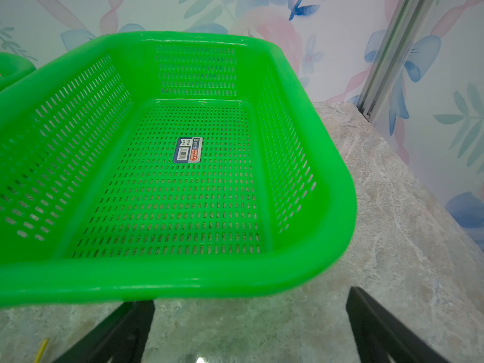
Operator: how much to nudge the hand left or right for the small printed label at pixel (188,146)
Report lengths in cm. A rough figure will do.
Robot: Left by 10 centimetres.
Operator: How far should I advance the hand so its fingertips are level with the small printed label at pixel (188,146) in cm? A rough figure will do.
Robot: 22 centimetres.
